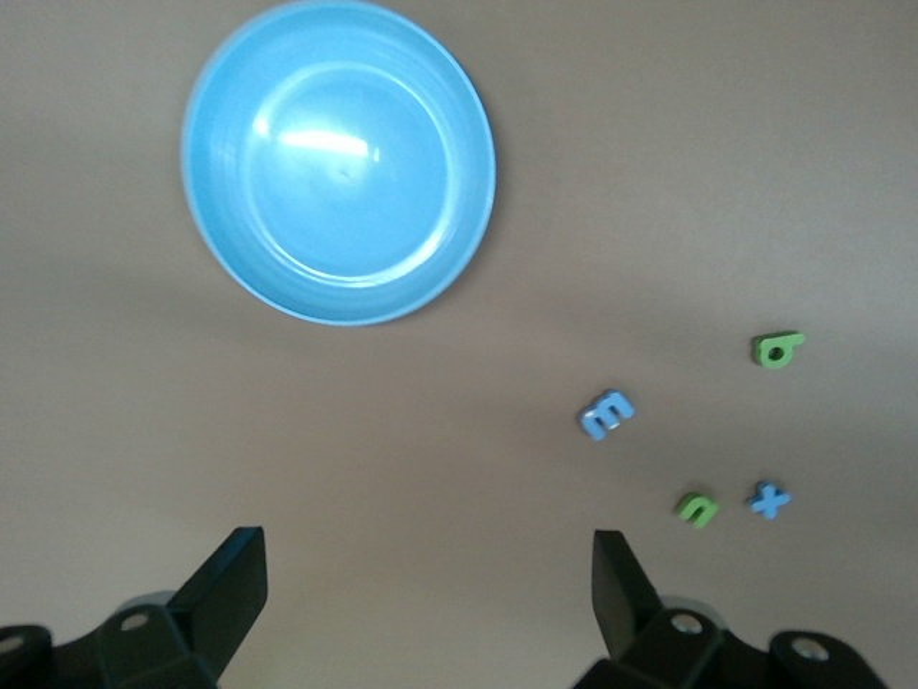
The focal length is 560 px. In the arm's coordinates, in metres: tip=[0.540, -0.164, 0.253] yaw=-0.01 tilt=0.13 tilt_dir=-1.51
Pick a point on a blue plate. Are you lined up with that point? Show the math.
Blue plate: at (339, 172)
Where the gripper would land: (446, 359)
Offset right in the picture ≈ -0.067 m
Offset up in the picture ≈ 0.132 m
Picture right, in the arm's axes = (cos(yaw), sin(yaw)) = (cos(-0.01), sin(-0.01)) = (1.000, -0.010)
Picture up, in the arm's axes = (-sin(yaw), cos(yaw)) = (0.010, 1.000)
Move = offset right × picture right + offset up × picture up = -0.067 × (1.000, -0.010) + 0.132 × (0.010, 1.000) = (-0.066, 0.133) m
New position = tip + move = (0.540, -0.164) + (-0.066, 0.133) = (0.474, -0.031) m
Distance to move = √((-0.066)² + 0.133²) = 0.148 m
Lined up (within 0.02 m)? 0.148 ≥ 0.02, so no
